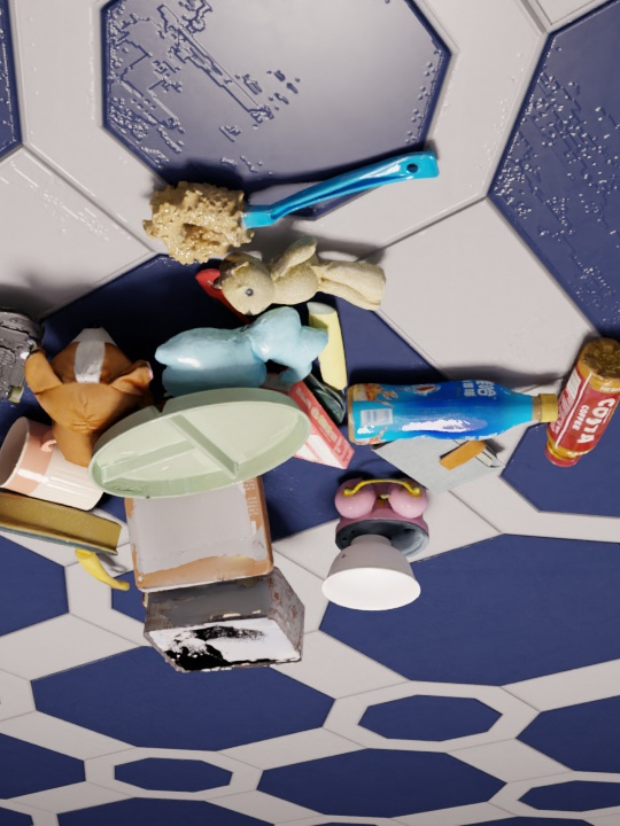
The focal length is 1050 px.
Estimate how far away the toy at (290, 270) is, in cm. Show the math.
Edge pixels: (215, 283), (385, 276)
Real span ≈ 15.4 cm
Span in pixels = √((385 - 215)² + (283 - 276)²) = 170 px
Distance = focal length × real span / span in pixels = 1050 × 15.4 / 170 = 95.1 cm
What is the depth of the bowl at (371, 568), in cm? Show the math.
Edge pixels: (321, 586), (420, 586)
Real span ≈ 12.0 cm
Span in pixels = 420 - 321 = 99 px
Distance = focal length × real span / span in pixels = 1050 × 12.0 / 99 = 127.3 cm
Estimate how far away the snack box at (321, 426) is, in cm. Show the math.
Edge pixels: (270, 373), (338, 469)
Real span ≈ 12.7 cm
Span in pixels = √((338 - 270)² + (469 - 373)²) = 118 px
Distance = focal length × real span / span in pixels = 1050 × 12.7 / 118 = 113.0 cm
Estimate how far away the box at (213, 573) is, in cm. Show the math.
Edge pixels: (137, 586), (271, 568)
Real span ≈ 18.3 cm
Span in pixels = √((271 - 137)² + (586 - 568)²) = 135 px
Distance = focal length × real span / span in pixels = 1050 × 18.3 / 135 = 142.3 cm
